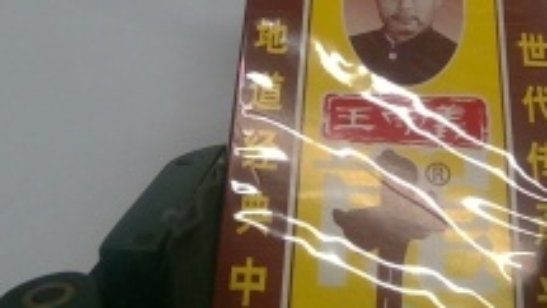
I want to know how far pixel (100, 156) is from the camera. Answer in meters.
approximately 0.149 m
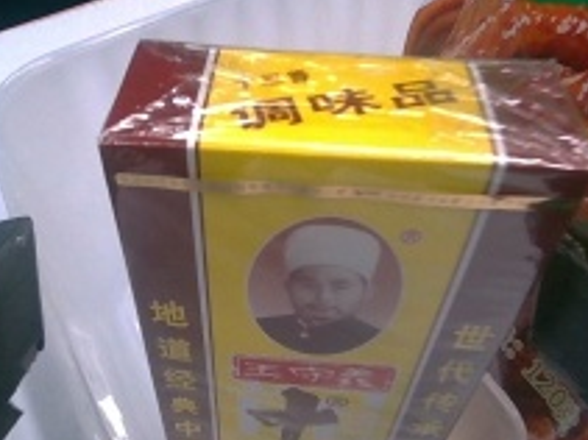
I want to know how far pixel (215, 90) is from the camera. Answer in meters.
approximately 0.076 m
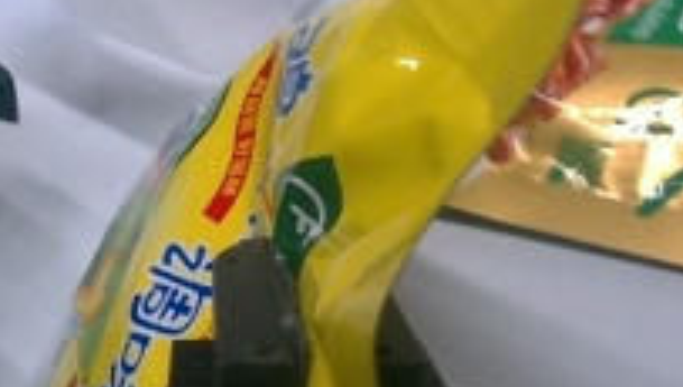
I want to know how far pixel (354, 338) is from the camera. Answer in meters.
approximately 0.079 m
